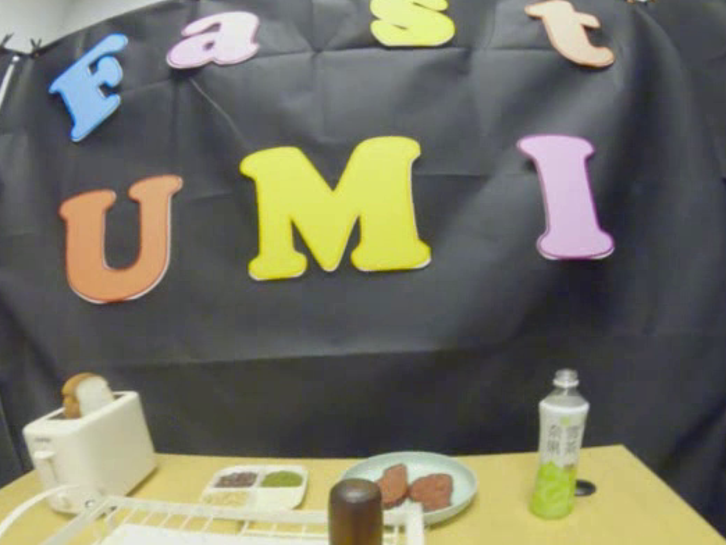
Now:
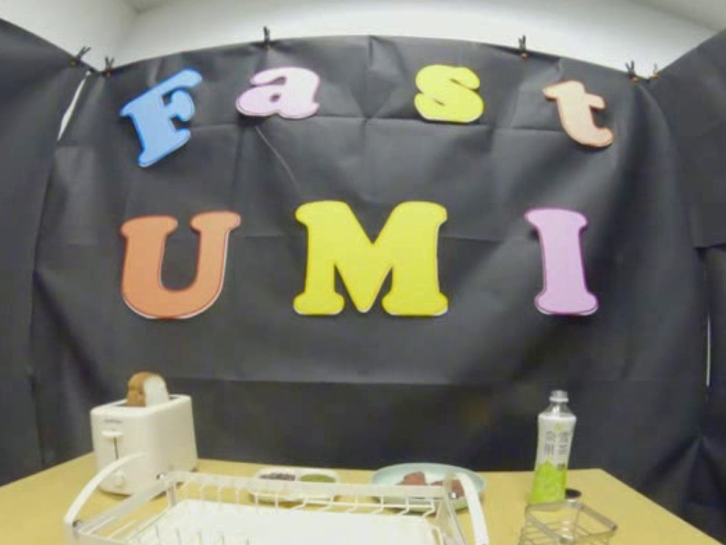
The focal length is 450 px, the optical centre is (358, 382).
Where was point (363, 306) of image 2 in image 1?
[329, 264]
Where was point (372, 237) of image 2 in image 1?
[331, 182]
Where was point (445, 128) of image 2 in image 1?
[411, 54]
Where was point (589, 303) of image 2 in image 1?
[602, 245]
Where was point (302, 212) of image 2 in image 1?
[248, 163]
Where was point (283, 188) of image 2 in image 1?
[225, 141]
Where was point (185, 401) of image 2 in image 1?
[131, 399]
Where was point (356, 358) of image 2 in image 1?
[327, 326]
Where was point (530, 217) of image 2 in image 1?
[523, 146]
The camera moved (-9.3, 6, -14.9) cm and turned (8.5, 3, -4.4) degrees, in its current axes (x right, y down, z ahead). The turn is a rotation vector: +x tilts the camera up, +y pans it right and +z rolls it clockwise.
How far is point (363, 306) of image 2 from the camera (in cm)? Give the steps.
Match in image 1: (329, 264)
Lens distortion: too large to triangulate
Depth by eye ≈ 98.7 cm
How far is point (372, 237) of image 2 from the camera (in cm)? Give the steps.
Match in image 1: (331, 182)
Lens distortion: too large to triangulate
Depth by eye ≈ 98.0 cm
